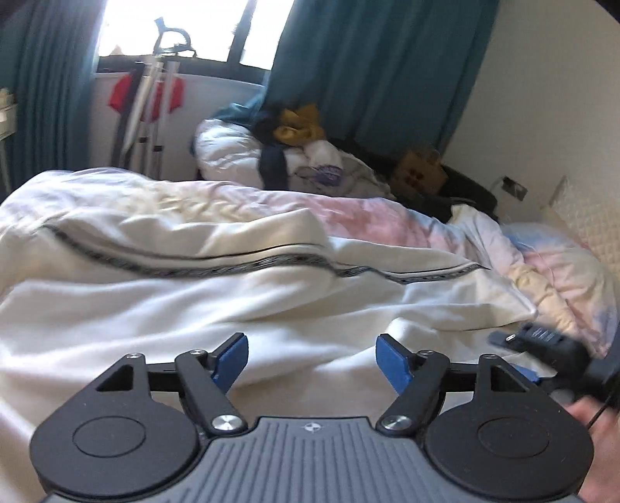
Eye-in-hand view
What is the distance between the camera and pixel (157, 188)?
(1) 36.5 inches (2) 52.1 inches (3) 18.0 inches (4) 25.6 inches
(3) 18.0 inches
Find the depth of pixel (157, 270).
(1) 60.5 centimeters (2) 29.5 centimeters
(2) 29.5 centimeters
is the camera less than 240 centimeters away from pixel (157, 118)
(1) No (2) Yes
(2) Yes
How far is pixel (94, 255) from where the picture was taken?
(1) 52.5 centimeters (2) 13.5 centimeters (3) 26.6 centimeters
(3) 26.6 centimeters
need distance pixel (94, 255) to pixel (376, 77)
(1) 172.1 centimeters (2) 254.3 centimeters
(1) 172.1 centimeters
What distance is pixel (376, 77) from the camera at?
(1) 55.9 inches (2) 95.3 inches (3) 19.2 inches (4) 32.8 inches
(1) 55.9 inches
